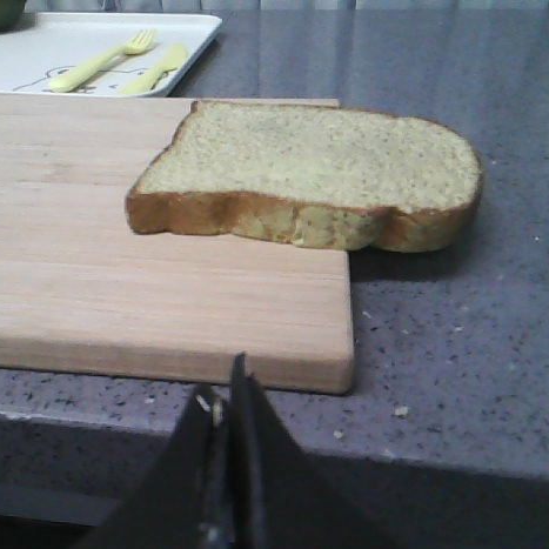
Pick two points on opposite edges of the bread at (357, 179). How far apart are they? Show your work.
True span ≈ 14.0 cm
Edge pixels: (150, 162), (479, 190)
Span in the image = √((479 - 150)² + (190 - 162)²) = 330 px
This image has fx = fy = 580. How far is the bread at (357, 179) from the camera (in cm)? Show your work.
Depth = focal length · true span / span in the image = 580 · 14.0 / 330 = 24.6 cm
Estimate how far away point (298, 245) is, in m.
0.23
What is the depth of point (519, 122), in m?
0.38
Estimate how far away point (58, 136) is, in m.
0.34
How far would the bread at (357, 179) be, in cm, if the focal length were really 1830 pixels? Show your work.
Depth = focal length · true span / span in the image = 1830 · 14.0 / 330 = 77.6 cm
